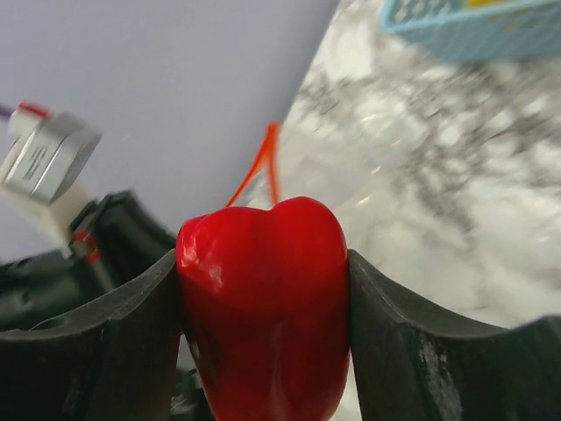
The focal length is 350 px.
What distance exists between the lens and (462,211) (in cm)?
29.2

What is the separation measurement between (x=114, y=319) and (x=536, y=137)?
30.3cm

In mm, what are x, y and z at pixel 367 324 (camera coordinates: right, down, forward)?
(25, 33, 102)

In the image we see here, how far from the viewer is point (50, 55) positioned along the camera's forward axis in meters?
0.44

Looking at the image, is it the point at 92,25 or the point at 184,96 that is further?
the point at 184,96

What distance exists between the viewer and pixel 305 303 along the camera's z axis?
111mm

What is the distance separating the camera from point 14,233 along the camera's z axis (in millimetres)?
518

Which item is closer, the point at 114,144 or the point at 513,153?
the point at 513,153

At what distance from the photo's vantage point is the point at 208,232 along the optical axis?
0.11m

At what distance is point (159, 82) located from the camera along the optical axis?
0.51 metres

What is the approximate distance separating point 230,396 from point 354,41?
0.47 meters

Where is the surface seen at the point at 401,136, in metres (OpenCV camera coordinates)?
(0.126, -0.080, 0.363)

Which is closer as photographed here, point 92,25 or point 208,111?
point 92,25

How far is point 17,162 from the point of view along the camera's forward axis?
0.17 meters

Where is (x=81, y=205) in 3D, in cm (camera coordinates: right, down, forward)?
(-12.9, -0.4, 21.9)

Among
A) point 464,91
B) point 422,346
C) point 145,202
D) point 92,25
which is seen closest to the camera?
point 422,346

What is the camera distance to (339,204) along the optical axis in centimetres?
41.8

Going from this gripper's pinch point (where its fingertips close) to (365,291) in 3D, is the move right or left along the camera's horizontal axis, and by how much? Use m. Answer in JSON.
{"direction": "right", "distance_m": 0.031}

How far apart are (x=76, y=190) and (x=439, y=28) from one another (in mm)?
286

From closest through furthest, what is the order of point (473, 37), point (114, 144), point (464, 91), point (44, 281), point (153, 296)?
point (153, 296) → point (44, 281) → point (473, 37) → point (464, 91) → point (114, 144)

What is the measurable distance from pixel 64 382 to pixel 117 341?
0.02m

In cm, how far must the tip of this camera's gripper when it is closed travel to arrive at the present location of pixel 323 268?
4.0

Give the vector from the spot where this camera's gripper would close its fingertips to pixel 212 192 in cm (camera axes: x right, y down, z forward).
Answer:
(-12.2, -5.6, 47.8)

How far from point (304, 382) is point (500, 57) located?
1.005ft

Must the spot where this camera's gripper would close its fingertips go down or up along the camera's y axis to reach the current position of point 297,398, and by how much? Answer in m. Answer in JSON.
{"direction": "down", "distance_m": 0.046}

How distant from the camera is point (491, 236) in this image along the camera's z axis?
26.9 centimetres

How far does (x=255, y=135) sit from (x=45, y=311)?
0.46m
